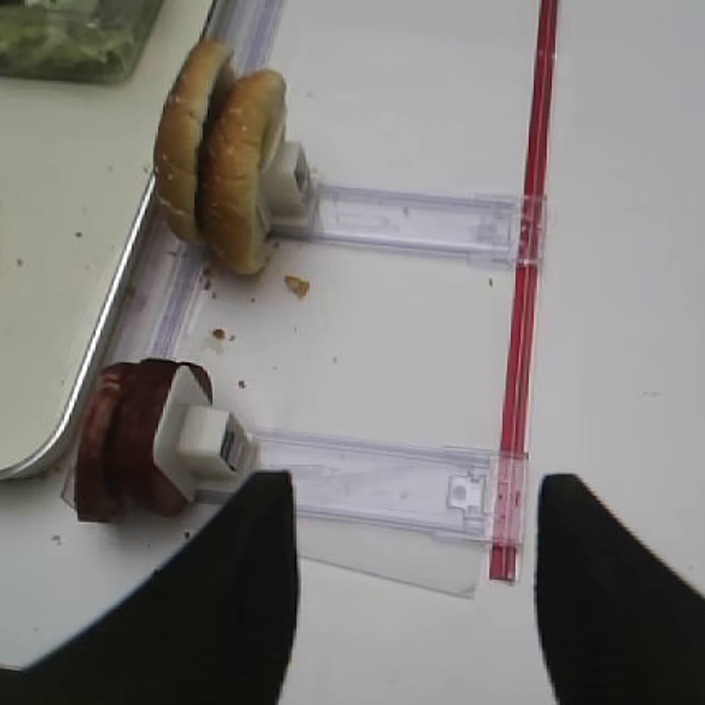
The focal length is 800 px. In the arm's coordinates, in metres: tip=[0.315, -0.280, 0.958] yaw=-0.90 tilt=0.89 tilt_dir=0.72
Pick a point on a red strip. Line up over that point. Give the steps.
Red strip: at (521, 338)
Spot straight below the gripper: (444, 675)
Error right in the image ≈ 0.037 m
Error up in the image ≈ 0.142 m
Image right, in the arm's axes = (cos(yaw), sin(yaw)) = (cos(-0.90), sin(-0.90)) = (0.622, -0.783)
Image up, in the arm's axes = (-sin(yaw), cos(yaw)) = (0.783, 0.622)
Move = error right × image right + error up × image up = 0.037 × (0.622, -0.783) + 0.142 × (0.783, 0.622) = (0.134, 0.059) m
Target = tip + move = (0.315, -0.280) + (0.134, 0.059) = (0.449, -0.221) m
Distance to move = √(0.134² + 0.059²) = 0.146 m
Already lined up (within 0.02 m)? 0.146 ≥ 0.02, so no
